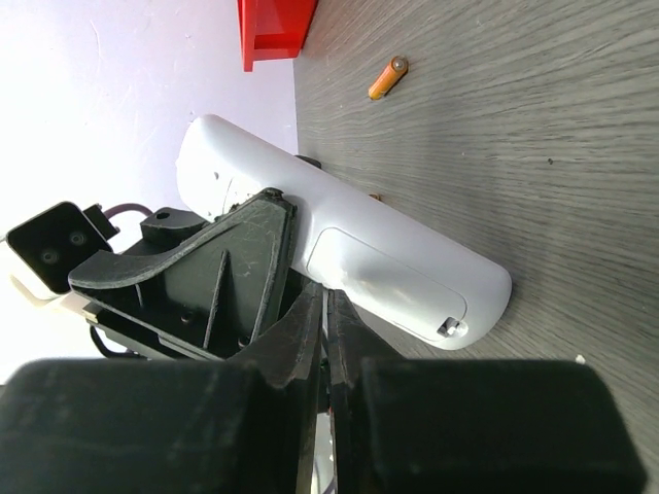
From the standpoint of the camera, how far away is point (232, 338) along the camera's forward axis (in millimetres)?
181

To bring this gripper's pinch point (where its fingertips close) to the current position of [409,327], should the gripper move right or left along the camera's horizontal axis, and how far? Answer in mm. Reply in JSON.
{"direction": "right", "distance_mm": 33}

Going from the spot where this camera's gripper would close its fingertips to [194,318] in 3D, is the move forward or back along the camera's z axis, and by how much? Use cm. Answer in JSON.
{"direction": "forward", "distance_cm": 3.4}

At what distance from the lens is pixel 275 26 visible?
17.30 inches

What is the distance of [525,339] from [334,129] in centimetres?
30.4

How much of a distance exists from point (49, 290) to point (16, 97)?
56.0 cm

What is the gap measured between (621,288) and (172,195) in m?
0.682

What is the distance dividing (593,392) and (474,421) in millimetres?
11

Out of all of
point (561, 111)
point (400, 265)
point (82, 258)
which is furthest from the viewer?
point (82, 258)

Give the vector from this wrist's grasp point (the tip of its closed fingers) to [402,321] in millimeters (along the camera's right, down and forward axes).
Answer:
(30, 11, 7)

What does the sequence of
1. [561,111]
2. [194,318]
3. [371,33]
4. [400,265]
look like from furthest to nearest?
[371,33] > [194,318] > [400,265] > [561,111]

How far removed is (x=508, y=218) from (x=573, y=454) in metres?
0.134

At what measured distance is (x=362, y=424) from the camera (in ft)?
0.154

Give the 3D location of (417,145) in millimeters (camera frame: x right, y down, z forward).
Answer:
(48, -56, 222)

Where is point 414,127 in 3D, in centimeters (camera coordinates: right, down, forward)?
(4.6, -6.7, 22.4)

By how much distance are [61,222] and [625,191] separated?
25.5 centimetres

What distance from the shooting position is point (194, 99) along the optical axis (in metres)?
0.650

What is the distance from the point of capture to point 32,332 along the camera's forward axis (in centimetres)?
68.3

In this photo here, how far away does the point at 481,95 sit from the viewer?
0.160 m

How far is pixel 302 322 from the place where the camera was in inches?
4.13

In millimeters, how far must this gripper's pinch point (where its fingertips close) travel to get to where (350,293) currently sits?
14

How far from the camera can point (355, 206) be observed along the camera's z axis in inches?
5.92

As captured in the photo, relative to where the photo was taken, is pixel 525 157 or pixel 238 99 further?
pixel 238 99

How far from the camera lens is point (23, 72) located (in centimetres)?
59.2

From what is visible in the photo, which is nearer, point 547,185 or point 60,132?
point 547,185

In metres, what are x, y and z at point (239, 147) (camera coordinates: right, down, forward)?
(-0.034, -0.037, 0.151)

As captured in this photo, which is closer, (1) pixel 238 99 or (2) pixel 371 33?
(2) pixel 371 33
